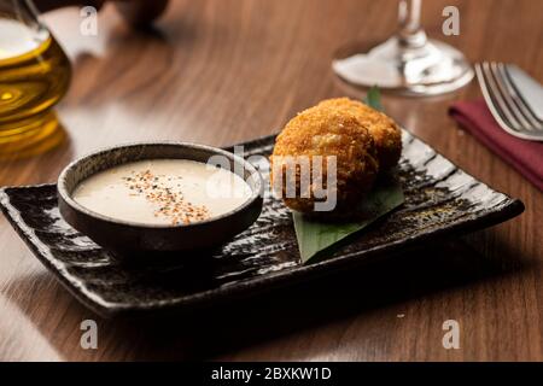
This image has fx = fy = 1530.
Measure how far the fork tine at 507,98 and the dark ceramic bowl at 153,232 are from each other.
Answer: It's about 27.8 cm.
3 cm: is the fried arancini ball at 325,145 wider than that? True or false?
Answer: True
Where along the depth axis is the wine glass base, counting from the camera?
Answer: I'd estimate 92.4 cm.
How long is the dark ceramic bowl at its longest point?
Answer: Maybe 8.5 cm.
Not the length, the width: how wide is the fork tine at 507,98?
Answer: Something like 0.5 cm.
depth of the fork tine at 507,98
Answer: 83.8 cm or so.
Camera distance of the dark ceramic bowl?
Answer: Around 63.6 cm.
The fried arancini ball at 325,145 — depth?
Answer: Close to 70.0 cm.
